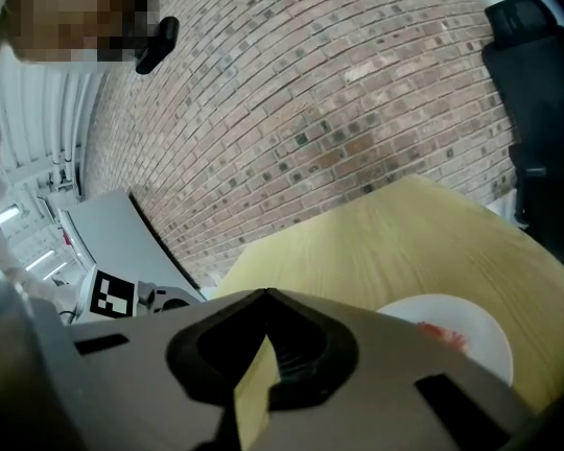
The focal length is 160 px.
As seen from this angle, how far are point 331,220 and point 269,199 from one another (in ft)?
1.221

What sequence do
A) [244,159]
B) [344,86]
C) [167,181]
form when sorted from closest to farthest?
[344,86] → [244,159] → [167,181]

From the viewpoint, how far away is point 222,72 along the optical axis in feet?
1.513

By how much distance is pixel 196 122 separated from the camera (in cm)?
60.2

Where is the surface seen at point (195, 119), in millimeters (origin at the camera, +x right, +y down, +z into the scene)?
(-412, -512, 593)

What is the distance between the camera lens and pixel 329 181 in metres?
0.616

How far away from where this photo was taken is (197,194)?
0.813 meters

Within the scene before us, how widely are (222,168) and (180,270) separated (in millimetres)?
1171

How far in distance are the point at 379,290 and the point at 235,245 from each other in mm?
853

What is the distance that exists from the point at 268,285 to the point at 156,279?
1197 millimetres

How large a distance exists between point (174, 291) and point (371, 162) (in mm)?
701

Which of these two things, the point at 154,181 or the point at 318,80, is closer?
the point at 318,80

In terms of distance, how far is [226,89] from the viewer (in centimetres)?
50.0

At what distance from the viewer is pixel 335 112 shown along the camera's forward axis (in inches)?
18.86

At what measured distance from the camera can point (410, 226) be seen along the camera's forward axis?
9.28 inches

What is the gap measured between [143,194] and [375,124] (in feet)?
4.995

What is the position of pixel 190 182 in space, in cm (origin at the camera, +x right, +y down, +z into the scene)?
(-51.9, -24.2, 78.3)

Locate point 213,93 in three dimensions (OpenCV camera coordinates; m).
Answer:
(-0.294, -0.585, 0.516)

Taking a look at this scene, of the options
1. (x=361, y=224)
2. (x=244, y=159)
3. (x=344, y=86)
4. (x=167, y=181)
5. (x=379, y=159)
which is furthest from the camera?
(x=167, y=181)

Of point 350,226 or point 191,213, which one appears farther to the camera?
point 191,213

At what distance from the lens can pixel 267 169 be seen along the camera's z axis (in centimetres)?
65.2

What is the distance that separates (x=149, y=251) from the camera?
1.008m

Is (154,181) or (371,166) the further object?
(154,181)
